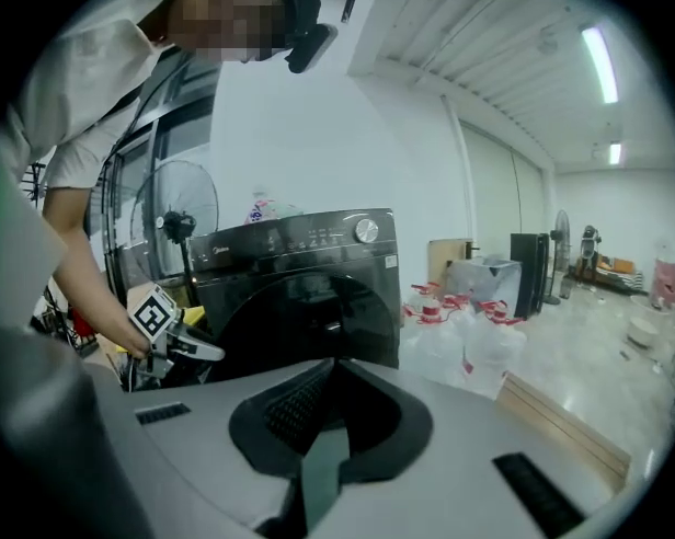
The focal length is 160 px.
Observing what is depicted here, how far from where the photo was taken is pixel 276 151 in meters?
1.07

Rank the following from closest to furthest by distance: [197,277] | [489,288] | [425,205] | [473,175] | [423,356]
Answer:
[197,277] < [423,356] < [489,288] < [425,205] < [473,175]

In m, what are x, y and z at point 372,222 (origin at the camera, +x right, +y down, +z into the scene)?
(0.092, -0.126, 0.436)

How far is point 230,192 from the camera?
3.461 feet

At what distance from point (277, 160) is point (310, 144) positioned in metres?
0.28

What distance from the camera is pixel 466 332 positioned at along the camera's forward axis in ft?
1.77

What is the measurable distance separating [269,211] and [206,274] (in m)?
0.28

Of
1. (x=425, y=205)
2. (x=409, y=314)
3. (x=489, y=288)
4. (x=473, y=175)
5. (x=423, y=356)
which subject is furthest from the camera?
(x=473, y=175)

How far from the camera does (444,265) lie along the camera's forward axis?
1456 mm

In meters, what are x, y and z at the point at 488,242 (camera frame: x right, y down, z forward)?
(2.095, -0.400, 1.848)

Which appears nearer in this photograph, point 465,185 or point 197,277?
point 197,277

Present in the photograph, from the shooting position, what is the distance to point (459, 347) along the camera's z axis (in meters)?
0.49

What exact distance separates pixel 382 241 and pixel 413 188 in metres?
1.20

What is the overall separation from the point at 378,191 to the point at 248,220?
1055 millimetres

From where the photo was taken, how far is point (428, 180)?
1343 millimetres

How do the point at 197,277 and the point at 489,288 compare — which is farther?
the point at 489,288

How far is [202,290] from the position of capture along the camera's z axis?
38.6 cm

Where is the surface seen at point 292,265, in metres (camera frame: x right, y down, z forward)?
(-0.115, -0.010, 0.414)

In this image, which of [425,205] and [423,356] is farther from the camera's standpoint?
[425,205]

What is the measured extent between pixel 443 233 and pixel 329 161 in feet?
3.99

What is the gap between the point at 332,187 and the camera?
1.19 meters

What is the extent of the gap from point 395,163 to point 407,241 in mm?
681

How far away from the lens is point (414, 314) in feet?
1.82
